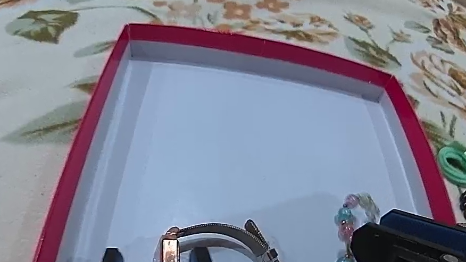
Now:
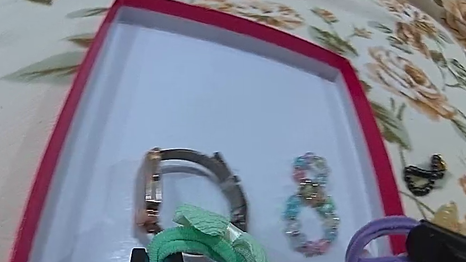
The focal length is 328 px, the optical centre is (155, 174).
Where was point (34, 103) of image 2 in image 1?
[35, 170]
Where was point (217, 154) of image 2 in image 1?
[249, 223]
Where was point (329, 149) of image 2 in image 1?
[380, 186]
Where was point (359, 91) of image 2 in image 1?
[408, 109]
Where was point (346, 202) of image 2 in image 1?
hidden
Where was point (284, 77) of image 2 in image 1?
[324, 105]
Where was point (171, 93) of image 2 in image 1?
[193, 144]
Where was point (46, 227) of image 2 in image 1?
out of view
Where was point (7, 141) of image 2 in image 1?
[10, 215]
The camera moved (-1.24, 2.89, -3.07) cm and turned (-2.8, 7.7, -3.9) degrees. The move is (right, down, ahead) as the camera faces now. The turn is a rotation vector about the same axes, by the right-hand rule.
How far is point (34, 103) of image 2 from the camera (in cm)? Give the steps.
In image 1: (35, 170)
Lens distortion: too large to triangulate
Estimated depth ≈ 20.5 cm
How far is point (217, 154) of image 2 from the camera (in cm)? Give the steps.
In image 1: (249, 223)
Lens distortion: small
Corrected for the turn = (249, 223) rotated by (2.8, -7.7, 3.9) degrees = (200, 210)
Disparity in y = 210 − 154 = 56 px
Pixels from centre = 210 − 174 = 36 px
Depth = (focal length × move down − pixels from centre × move ahead) ÷ disparity = (328 × 2.89 − 36 × (-3.07)) ÷ 56 = (947.92 − (-110.52)) ÷ 56 = 1058.44 ÷ 56 = 18.9 cm
